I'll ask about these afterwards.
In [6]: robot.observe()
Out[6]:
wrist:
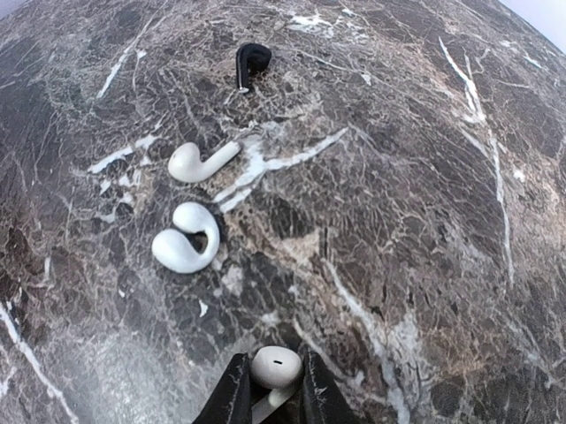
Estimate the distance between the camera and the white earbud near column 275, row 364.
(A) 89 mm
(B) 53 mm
A
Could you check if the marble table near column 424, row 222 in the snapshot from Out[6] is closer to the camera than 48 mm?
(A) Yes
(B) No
B
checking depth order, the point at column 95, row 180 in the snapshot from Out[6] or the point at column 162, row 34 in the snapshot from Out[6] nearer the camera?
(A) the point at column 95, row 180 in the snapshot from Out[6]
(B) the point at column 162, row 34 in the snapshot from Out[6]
A
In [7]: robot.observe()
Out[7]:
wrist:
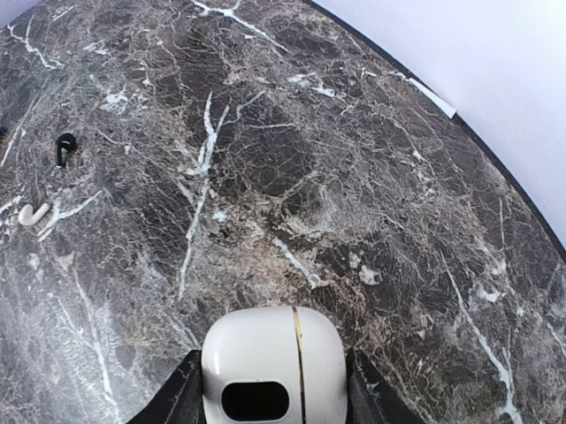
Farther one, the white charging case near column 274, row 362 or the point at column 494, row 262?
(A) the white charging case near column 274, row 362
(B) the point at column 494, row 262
B
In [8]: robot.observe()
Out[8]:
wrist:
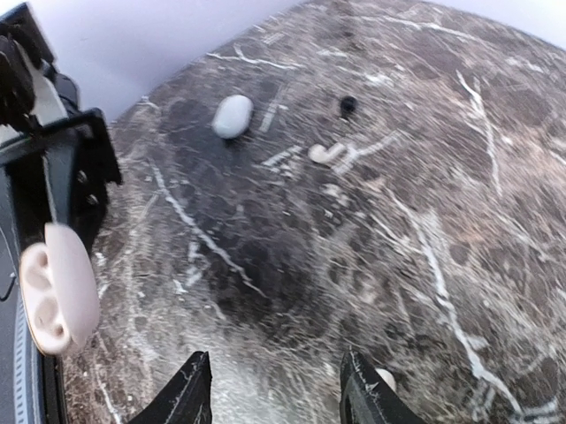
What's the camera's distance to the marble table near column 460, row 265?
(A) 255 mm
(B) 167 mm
B
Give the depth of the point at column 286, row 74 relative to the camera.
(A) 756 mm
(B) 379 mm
B
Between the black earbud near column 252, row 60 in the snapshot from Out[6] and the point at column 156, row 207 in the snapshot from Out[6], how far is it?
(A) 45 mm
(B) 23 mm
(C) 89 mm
C
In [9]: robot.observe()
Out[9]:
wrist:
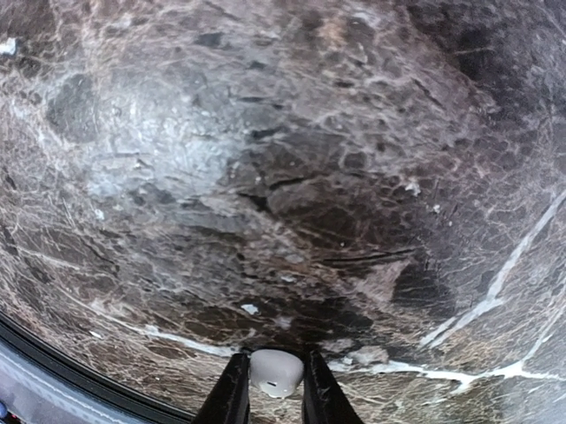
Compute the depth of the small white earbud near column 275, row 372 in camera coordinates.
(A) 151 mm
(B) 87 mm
B
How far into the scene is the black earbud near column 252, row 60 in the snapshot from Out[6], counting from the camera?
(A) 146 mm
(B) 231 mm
A
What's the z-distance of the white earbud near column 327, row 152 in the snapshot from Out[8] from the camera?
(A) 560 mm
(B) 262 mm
B
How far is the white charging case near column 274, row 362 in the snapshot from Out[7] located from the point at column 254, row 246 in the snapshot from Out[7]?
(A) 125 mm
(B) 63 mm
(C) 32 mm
A
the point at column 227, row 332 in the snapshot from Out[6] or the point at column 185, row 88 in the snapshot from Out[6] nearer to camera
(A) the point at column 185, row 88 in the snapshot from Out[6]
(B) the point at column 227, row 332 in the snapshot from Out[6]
B
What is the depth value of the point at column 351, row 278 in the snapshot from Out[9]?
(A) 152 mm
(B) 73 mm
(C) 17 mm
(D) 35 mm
B
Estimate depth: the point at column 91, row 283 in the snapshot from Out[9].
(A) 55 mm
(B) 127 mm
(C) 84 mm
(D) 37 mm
C
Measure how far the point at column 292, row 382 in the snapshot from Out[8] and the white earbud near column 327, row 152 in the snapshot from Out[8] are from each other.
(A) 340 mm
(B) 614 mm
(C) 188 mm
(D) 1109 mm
C
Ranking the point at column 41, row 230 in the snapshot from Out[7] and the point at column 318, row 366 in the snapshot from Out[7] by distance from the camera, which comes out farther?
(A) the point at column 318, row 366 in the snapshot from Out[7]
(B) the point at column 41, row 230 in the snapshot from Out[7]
B
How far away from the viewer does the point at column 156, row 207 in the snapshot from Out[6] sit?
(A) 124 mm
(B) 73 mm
A
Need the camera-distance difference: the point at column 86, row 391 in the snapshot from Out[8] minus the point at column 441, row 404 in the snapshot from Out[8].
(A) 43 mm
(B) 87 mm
B
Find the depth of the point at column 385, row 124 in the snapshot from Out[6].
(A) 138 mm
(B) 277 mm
A
